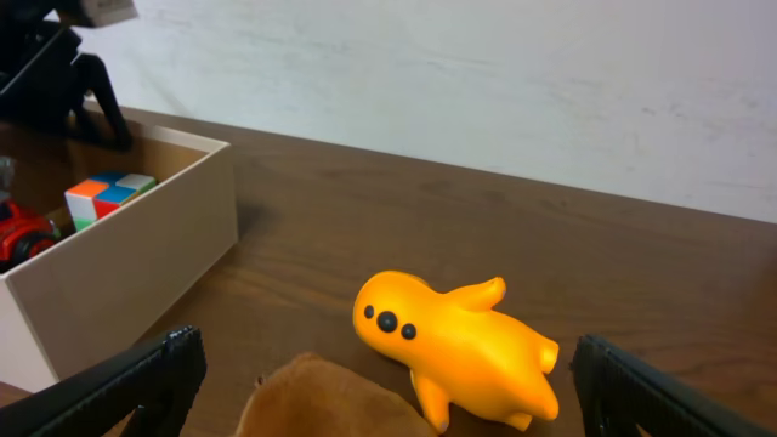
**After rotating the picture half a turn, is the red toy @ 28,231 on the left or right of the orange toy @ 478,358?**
right

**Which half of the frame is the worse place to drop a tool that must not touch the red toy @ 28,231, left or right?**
left

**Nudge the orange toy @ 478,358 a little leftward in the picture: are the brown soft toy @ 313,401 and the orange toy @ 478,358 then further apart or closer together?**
closer together

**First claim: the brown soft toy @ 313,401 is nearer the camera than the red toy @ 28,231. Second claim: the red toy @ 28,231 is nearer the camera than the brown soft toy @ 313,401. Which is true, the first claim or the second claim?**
the first claim

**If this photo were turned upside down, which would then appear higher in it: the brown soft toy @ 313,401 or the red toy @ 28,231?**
the brown soft toy

